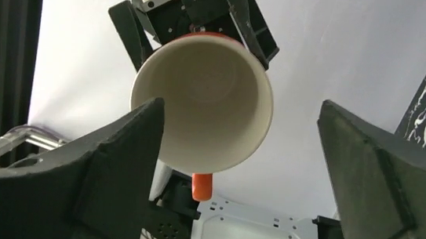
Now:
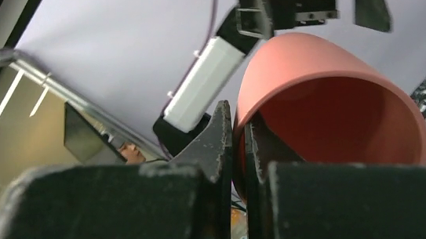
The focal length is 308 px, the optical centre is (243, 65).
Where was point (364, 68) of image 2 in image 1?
moved
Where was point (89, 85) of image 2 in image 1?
hidden
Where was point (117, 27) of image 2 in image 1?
[102, 81]
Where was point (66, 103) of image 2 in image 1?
hidden
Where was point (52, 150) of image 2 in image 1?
hidden
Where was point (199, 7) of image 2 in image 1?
hidden
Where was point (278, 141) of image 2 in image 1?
on the gripper
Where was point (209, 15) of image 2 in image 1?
hidden
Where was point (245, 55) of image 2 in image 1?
hidden
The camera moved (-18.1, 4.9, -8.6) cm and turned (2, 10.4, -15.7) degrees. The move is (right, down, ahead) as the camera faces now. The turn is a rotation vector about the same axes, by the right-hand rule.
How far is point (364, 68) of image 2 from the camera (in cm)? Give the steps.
Same point in image 1: it moved, so can't triangulate
Depth by eye ≈ 11.4 cm
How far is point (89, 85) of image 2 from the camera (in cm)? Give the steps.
Same point in image 1: hidden, so can't triangulate
Depth by eye ≈ 87.5 cm
